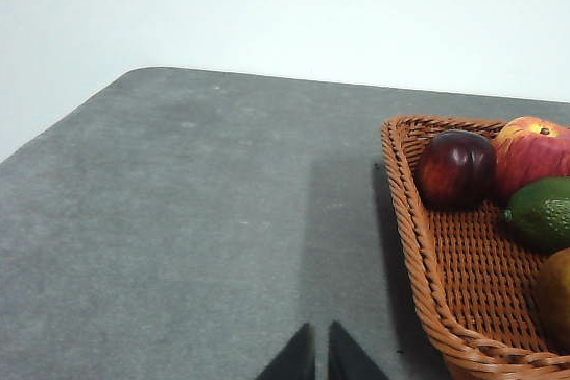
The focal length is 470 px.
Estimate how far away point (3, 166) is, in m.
0.416
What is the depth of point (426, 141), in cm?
42.8
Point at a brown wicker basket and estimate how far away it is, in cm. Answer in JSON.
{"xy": [471, 275], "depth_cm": 32.4}
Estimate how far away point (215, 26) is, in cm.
66.6
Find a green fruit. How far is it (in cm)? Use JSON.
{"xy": [554, 214], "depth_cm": 32.7}
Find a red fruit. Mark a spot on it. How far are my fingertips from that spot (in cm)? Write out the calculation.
Where the fingertips would meet: pixel (325, 336), depth: about 12.3 cm
Red fruit: pixel (456, 164), depth: about 36.3 cm
Forward = object depth - fingertip depth = 36.3 - 12.3 = 24.0 cm
Right of the fingertips: about 10.2 cm
Down from the fingertips: about -7.4 cm
Total distance = sqrt(forward^2 + right^2 + down^2) = sqrt(24.0^2 + 10.2^2 + (-7.4)^2) = 27.1 cm
